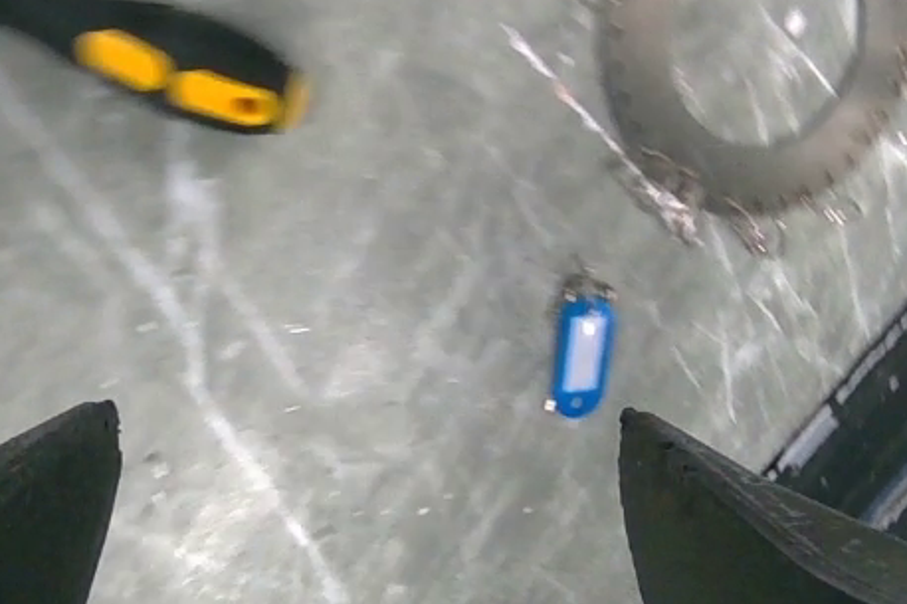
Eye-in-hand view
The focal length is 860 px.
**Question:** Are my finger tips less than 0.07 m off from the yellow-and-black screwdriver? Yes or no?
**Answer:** No

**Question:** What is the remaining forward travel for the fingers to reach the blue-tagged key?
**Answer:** Looks like 0.134 m.

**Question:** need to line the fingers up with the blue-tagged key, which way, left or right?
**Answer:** That's right.

